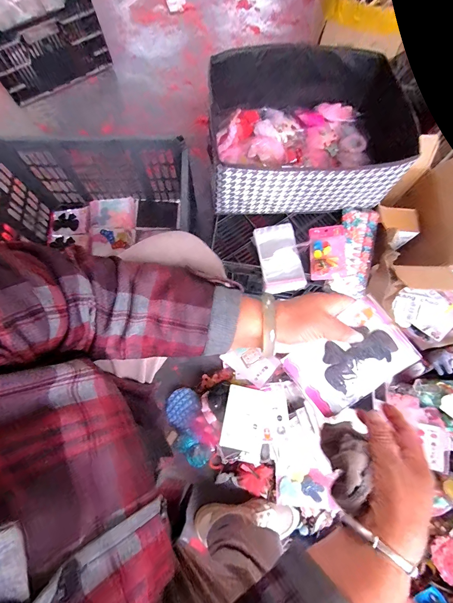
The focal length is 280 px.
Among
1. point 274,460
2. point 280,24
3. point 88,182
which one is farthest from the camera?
point 280,24

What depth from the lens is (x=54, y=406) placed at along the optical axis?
206mm

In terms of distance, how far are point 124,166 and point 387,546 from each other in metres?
0.897

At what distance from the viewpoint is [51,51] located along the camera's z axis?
97.5 centimetres

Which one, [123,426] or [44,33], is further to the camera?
[44,33]

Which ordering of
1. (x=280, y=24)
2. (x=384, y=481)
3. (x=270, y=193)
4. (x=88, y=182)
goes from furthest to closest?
(x=280, y=24)
(x=88, y=182)
(x=270, y=193)
(x=384, y=481)

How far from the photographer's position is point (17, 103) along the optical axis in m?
1.052

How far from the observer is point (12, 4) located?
3.120ft

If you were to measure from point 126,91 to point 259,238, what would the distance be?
0.990 m

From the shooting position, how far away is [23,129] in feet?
3.548

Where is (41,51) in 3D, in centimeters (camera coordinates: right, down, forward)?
(-63.7, -86.4, 96.5)

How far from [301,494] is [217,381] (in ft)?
1.039

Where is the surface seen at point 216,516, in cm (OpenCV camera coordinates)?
(-2.3, 49.9, 64.9)

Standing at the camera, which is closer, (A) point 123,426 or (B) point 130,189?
(A) point 123,426

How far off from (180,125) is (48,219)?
56.7 cm

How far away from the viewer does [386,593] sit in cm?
21.9

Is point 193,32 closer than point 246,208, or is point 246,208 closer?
point 246,208

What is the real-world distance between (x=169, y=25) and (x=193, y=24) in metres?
0.106

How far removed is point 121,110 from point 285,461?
142.0 cm

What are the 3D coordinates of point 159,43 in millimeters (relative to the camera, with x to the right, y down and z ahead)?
(-282, -1089, 1177)

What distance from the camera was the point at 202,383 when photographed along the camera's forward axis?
2.457 feet

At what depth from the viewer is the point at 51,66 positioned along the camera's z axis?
101.2cm

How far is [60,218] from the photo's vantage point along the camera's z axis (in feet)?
2.928
